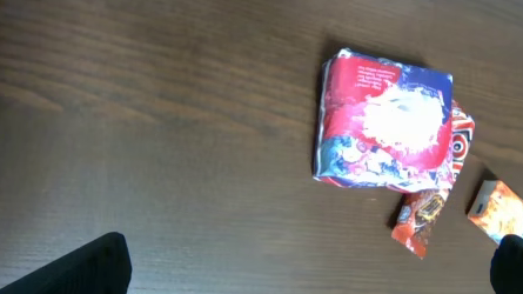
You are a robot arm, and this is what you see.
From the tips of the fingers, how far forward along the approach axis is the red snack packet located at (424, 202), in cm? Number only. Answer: 24.1
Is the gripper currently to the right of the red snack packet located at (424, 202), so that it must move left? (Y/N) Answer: N
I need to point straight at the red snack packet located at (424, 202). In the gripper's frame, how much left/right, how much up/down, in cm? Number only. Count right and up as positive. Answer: (11.8, -17.3)
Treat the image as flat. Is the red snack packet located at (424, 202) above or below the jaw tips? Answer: above
